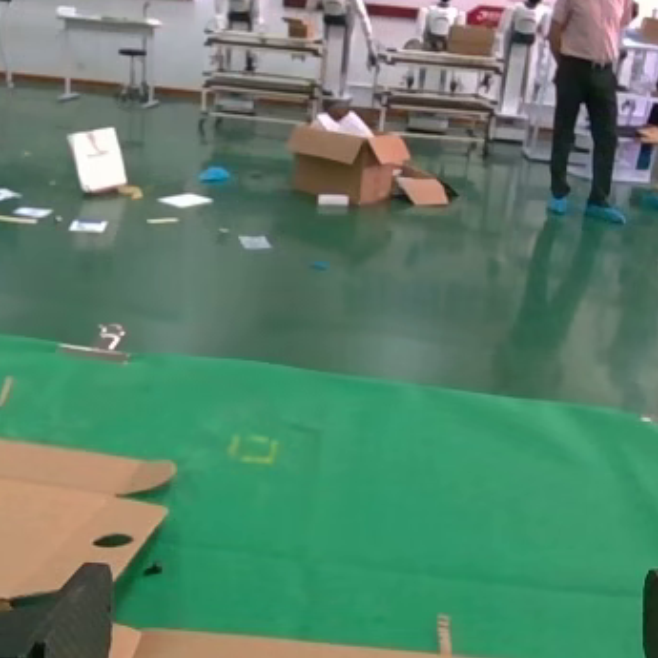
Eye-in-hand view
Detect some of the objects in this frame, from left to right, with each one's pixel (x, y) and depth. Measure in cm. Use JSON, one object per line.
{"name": "black stool", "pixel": [136, 88], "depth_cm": 633.1}
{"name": "white desk", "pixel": [142, 29], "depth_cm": 615.9}
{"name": "metal cart", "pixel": [224, 94], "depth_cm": 619.6}
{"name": "flattened brown cardboard box", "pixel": [325, 163], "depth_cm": 429.5}
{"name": "metal cart", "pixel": [449, 86], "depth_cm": 610.5}

